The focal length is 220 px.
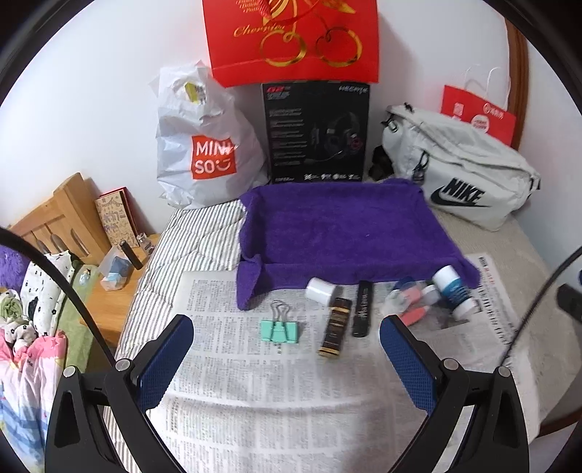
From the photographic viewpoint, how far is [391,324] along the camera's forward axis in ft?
0.32

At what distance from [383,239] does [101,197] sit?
0.83 meters

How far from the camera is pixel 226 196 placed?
1.440 feet

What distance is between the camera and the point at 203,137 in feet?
1.11

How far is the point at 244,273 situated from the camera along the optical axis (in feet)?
0.92

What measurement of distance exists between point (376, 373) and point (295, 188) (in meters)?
0.34

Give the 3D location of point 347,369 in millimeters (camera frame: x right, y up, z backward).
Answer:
(66, -129, -218)

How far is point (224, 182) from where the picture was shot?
1.321 ft

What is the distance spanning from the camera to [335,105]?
1.155 feet

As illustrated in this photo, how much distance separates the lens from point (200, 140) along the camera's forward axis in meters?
0.34

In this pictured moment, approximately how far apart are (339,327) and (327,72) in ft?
1.35

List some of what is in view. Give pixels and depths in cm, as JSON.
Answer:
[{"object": "mint binder clips", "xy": [279, 329], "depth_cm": 25.6}, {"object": "purple cloth tray", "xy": [341, 225], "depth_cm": 37.5}, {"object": "newspaper", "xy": [277, 397], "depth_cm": 20.2}, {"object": "white roll", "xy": [320, 289], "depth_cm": 26.7}, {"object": "dark gold-trimmed tube", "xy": [334, 326], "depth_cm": 24.9}, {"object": "black tube", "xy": [363, 307], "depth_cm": 26.0}]

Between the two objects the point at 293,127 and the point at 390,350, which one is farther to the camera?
the point at 293,127

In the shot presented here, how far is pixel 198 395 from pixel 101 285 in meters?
0.56

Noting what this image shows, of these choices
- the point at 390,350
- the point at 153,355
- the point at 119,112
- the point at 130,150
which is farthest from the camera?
the point at 130,150

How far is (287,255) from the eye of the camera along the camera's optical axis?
0.34 m

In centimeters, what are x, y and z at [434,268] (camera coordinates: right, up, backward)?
(21.2, -2.2, -27.1)

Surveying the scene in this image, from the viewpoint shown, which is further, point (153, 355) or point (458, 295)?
point (458, 295)
